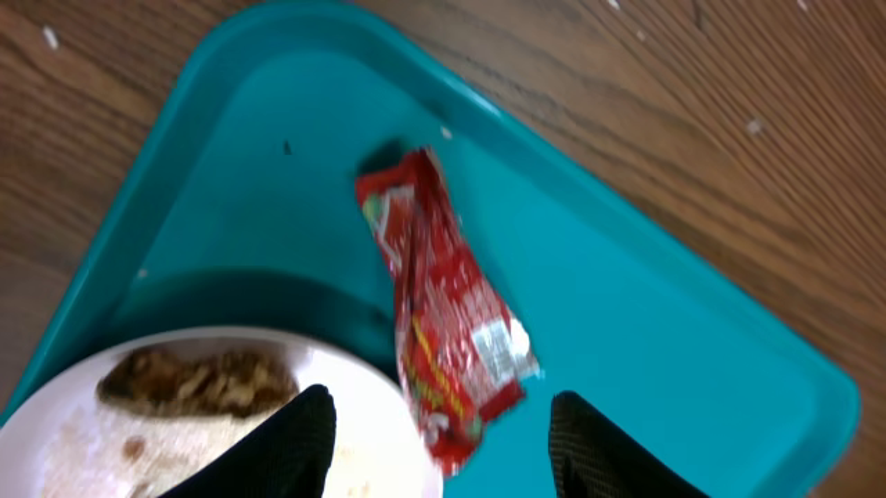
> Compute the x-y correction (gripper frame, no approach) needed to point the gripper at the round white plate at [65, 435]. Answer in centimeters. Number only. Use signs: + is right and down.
-15.9, 7.9
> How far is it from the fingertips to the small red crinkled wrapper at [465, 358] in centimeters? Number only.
11.1
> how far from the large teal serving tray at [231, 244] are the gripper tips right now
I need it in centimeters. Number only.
12.3
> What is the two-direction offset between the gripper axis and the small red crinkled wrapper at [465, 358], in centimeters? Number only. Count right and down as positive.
0.9, 6.2
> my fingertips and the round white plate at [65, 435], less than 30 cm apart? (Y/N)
Y
